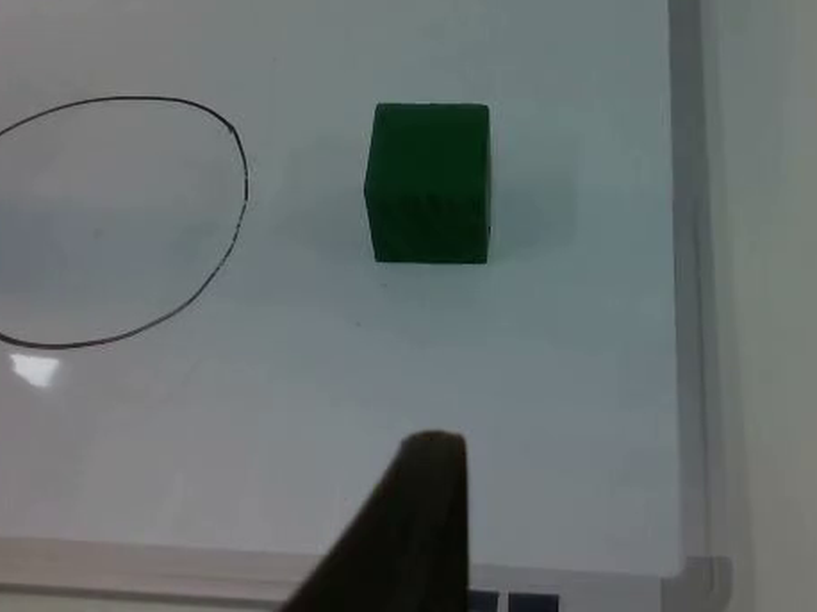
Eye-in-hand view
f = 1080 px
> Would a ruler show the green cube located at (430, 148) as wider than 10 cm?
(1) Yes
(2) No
2
